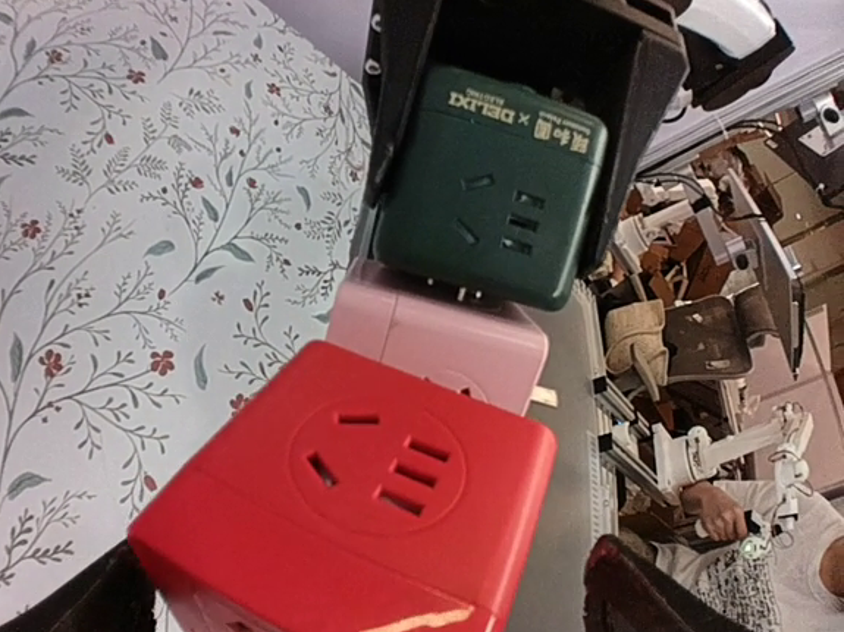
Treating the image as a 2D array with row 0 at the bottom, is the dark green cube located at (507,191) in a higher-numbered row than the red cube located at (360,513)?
yes
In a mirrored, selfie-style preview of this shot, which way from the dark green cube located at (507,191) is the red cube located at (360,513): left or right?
right
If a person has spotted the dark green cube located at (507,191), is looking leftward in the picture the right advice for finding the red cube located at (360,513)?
yes
